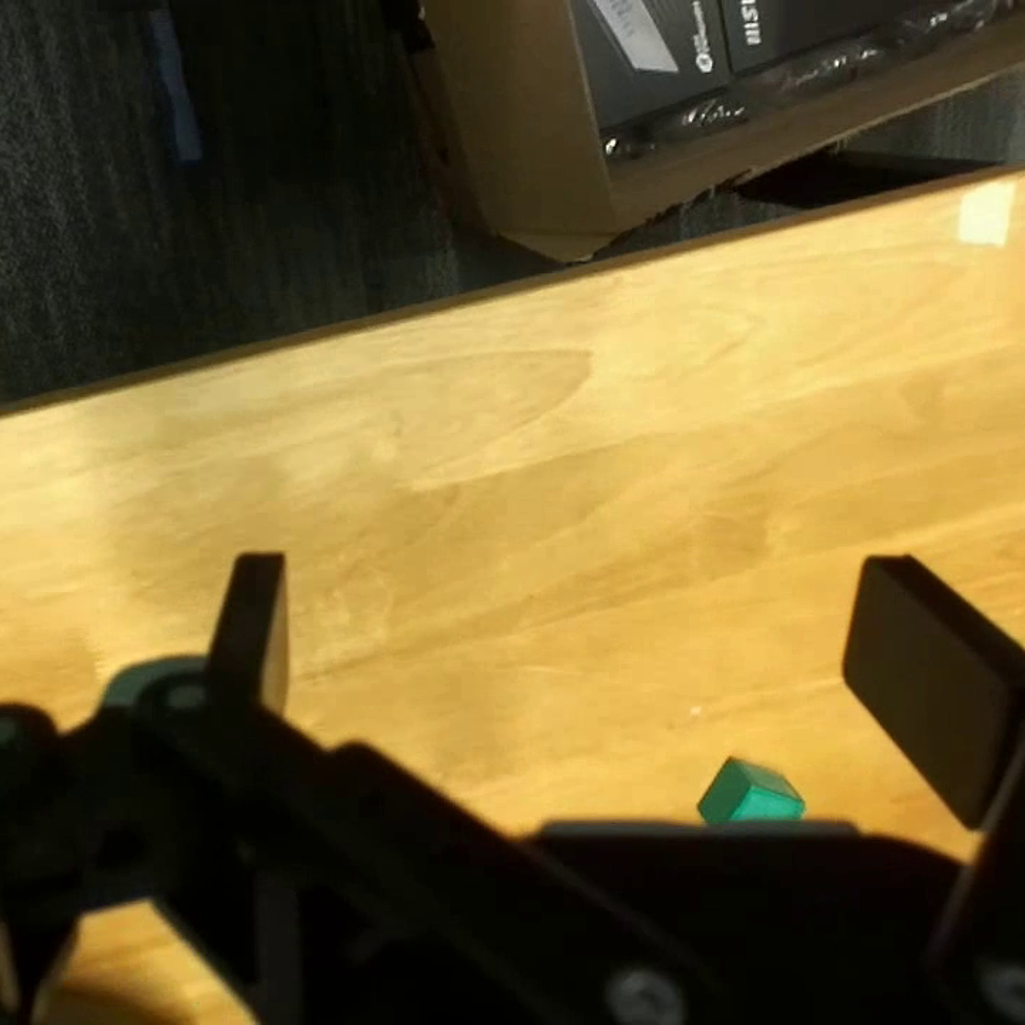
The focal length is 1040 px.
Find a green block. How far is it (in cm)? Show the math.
Location: (752, 795)
Edge pixels: (707, 791), (792, 787)
Span in pixels = sqrt((792 - 707)**2 + (791 - 787)**2) = 85 px
True span ~ 4.1 cm
Distance = focal length * true span / span in pixels = 1040 * 4.1 / 85 = 50.2 cm
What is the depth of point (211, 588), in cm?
43.7
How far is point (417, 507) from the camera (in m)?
0.439
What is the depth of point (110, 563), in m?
0.425
